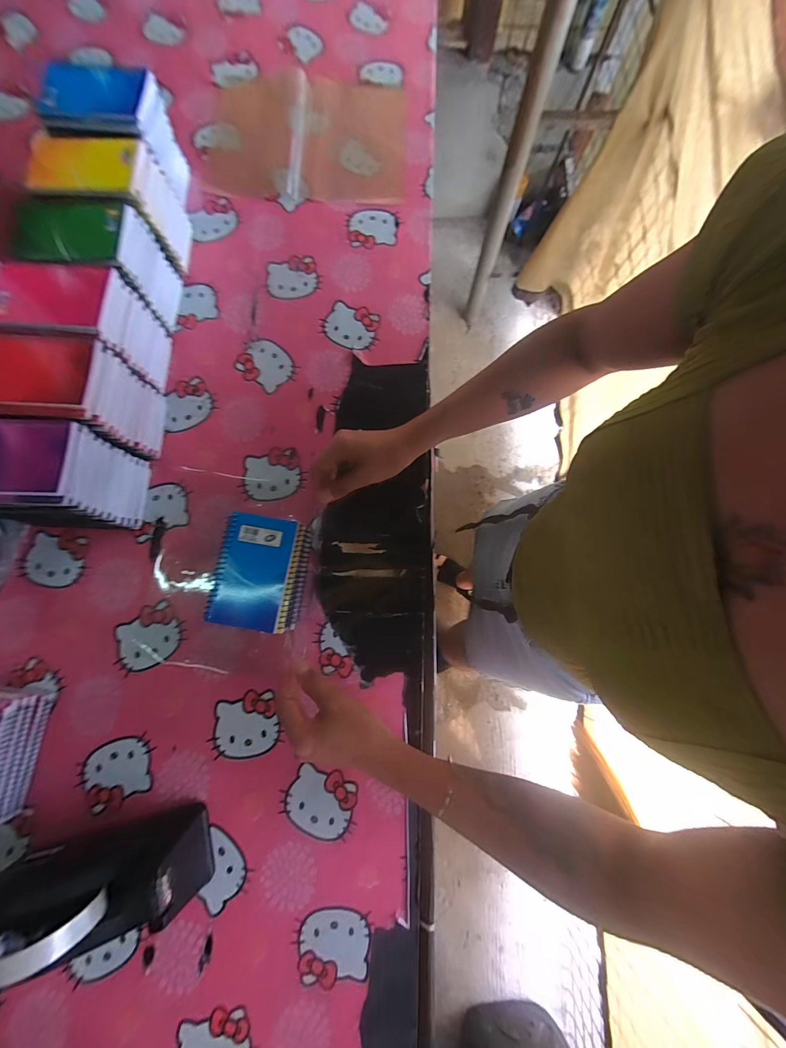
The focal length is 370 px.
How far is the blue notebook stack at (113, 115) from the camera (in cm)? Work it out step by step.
Endpoints: (40, 87), (189, 168)
Physical size ≈ 24.5 cm
Size in pixels = sqrt((189 - 40)^2 + (168 - 87)^2) = 170 px
Distance from the camera = focal length * physical size / size in pixels = 370 * 24.5 / 170 = 53.3 cm
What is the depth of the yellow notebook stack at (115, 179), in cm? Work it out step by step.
Endpoints: (31, 141), (192, 230)
Physical size ≈ 25.8 cm
Size in pixels = sqrt((192 - 31)^2 + (230 - 141)^2) = 184 px
Distance from the camera = focal length * physical size / size in pixels = 370 * 25.8 / 184 = 51.9 cm
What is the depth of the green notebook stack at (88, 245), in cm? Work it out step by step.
Endpoints: (18, 205), (183, 285)
Physical size ≈ 24.5 cm
Size in pixels = sqrt((183 - 18)^2 + (285 - 205)^2) = 183 px
Distance from the camera = focal length * physical size / size in pixels = 370 * 24.5 / 183 = 49.5 cm
